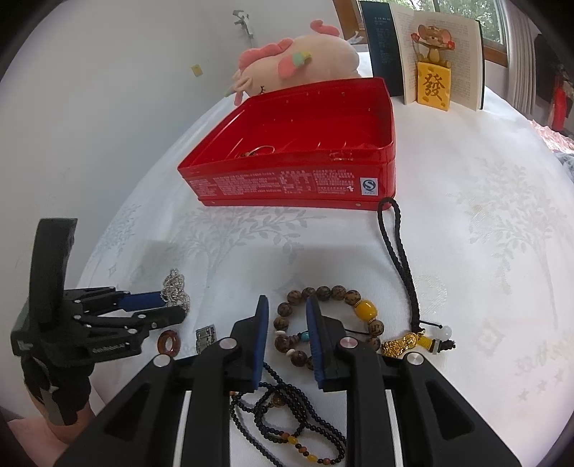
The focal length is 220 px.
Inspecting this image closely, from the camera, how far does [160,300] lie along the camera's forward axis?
209mm

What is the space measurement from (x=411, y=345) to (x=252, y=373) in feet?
0.355

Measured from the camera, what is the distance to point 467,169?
0.184 m

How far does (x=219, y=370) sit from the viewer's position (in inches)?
2.48

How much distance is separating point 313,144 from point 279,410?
31.8 centimetres

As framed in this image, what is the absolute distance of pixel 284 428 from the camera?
4.50 inches

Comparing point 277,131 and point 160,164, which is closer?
point 277,131

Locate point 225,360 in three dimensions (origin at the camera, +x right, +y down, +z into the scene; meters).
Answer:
(-0.022, 0.042, 0.070)

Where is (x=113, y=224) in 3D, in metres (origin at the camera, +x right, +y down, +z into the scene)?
(-0.424, -0.050, 0.417)

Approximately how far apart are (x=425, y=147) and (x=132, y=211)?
0.558m

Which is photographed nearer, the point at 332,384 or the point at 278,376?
the point at 332,384

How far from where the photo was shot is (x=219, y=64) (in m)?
1.250

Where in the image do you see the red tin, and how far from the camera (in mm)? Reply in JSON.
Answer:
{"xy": [287, 180], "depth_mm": 201}

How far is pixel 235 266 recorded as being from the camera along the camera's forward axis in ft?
0.696

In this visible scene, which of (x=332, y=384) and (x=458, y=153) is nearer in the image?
(x=332, y=384)

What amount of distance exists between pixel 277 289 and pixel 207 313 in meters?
0.072

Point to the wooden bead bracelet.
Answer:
(323,292)

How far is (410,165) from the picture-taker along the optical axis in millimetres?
213

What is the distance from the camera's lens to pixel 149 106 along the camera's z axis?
0.900 meters
